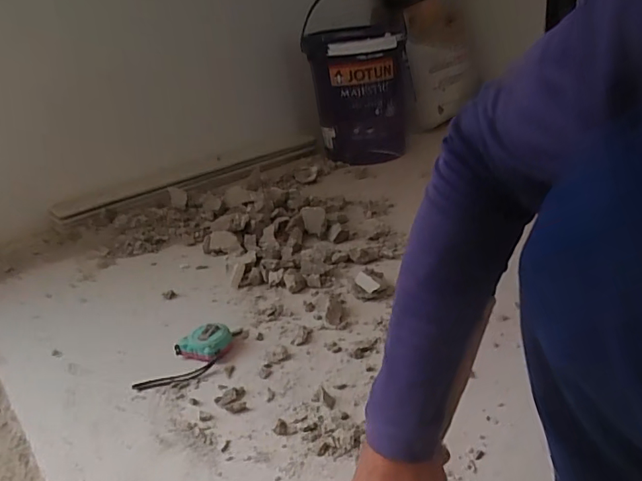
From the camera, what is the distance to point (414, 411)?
1.286 feet

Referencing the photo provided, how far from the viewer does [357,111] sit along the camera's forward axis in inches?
57.68

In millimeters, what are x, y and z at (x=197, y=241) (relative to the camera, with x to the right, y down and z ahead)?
(-276, 1, 1187)

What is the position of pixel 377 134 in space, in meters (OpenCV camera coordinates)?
(0.172, -0.323, 1.529)

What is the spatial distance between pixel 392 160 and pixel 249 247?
0.645 metres

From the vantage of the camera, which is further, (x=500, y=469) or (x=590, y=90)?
(x=500, y=469)

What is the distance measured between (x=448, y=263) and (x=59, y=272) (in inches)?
38.65

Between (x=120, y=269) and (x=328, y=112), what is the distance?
721mm

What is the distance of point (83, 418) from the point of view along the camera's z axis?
0.732m

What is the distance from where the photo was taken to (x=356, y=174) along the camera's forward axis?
1.488 m

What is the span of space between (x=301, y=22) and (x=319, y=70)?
21.1cm

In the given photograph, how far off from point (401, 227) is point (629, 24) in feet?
3.069

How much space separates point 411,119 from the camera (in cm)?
176.6

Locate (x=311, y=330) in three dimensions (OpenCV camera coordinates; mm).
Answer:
(-14, 145, 838)

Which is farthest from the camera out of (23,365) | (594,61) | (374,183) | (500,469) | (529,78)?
(374,183)

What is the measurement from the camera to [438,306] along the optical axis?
0.394 meters

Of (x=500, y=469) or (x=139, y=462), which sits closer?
(x=500, y=469)

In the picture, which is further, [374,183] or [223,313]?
[374,183]

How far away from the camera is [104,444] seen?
693 mm

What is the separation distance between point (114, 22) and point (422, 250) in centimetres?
94.3

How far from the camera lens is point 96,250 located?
1212 mm

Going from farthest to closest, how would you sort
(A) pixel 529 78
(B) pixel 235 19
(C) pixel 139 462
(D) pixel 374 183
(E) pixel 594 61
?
1. (D) pixel 374 183
2. (B) pixel 235 19
3. (C) pixel 139 462
4. (A) pixel 529 78
5. (E) pixel 594 61

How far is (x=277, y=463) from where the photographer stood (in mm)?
619
